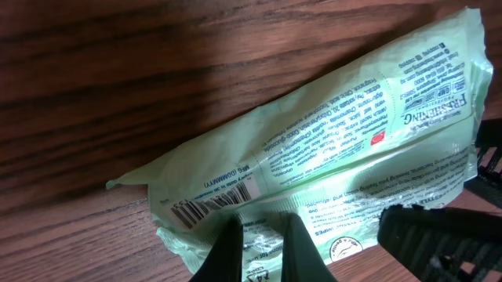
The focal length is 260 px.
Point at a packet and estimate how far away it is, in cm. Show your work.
Position in the image: (356, 147)
Opposite edges: (169, 248), (486, 92)
Span in pixels = sqrt((486 - 169)^2 + (248 - 92)^2) = 353 px
True span ≈ 12.5 cm
Depth = focal length * true span / span in pixels = 260 * 12.5 / 353 = 9.2 cm
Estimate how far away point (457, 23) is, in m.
0.081
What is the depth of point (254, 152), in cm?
7.8
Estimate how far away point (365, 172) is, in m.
0.092
